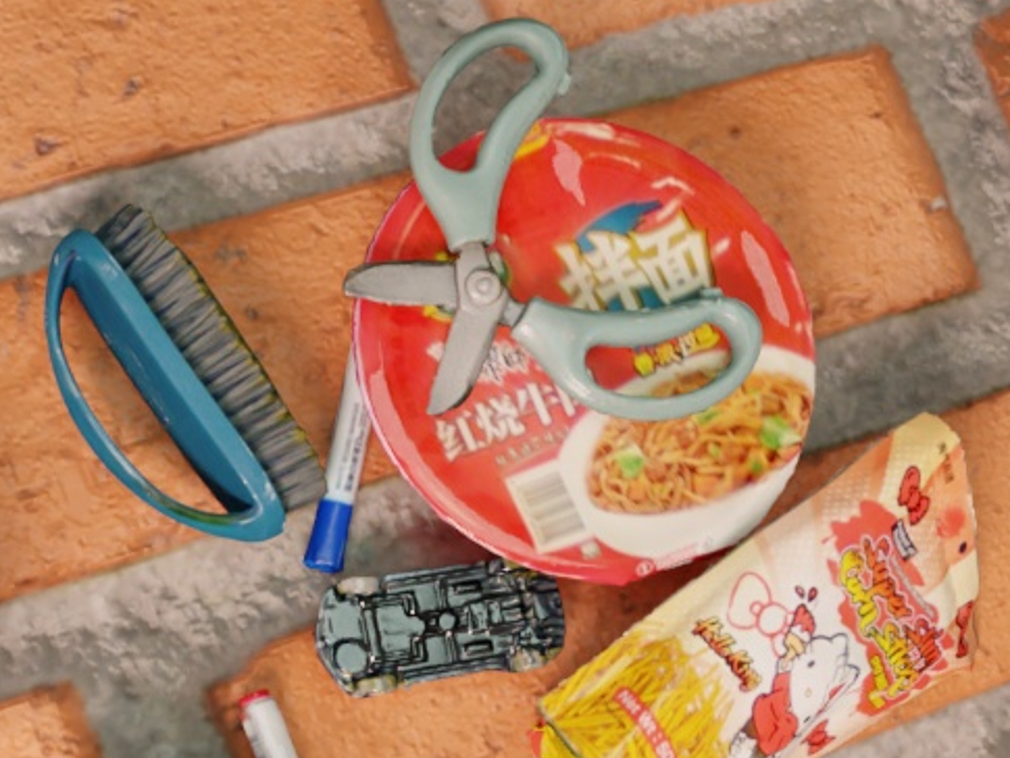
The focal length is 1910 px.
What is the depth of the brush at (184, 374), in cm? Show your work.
Opposite edges: (64, 237), (265, 540)
Physical span parallel to the image plane: about 14.3 cm
Span in pixels = sqrt((265 - 64)^2 + (540 - 237)^2) = 364 px
Distance = focal length * physical span / span in pixels = 1910 * 14.3 / 364 = 75.0 cm
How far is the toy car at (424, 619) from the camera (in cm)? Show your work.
Opposite edges: (315, 643), (563, 608)
Physical span parallel to the image plane: about 10.1 cm
Span in pixels = sqrt((563 - 315)^2 + (643 - 608)^2) = 250 px
Distance = focal length * physical span / span in pixels = 1910 * 10.1 / 250 = 77.2 cm
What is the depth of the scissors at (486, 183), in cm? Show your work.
Opposite edges: (454, 42), (711, 407)
Physical span parallel to the image plane: about 17.6 cm
Span in pixels = sqrt((711 - 454)^2 + (407 - 42)^2) = 446 px
Distance = focal length * physical span / span in pixels = 1910 * 17.6 / 446 = 75.4 cm
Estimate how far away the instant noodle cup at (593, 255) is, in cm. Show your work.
Opposite edges: (446, 522), (761, 215)
Physical span parallel to the image plane: about 18.1 cm
Span in pixels = sqrt((761 - 446)^2 + (522 - 215)^2) = 440 px
Distance = focal length * physical span / span in pixels = 1910 * 18.1 / 440 = 78.6 cm
